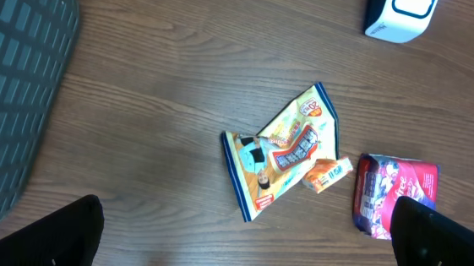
> If we keep only the pixel columns to the right of the red-and-purple pack's center, is the yellow packet at pixel (x=270, y=157)'s center kept?
No
> If your gaze crosses the photo side to side and lands on the yellow packet at pixel (x=270, y=157) earlier than the red-and-purple pack, which edge is it heading toward, left or right?
Right
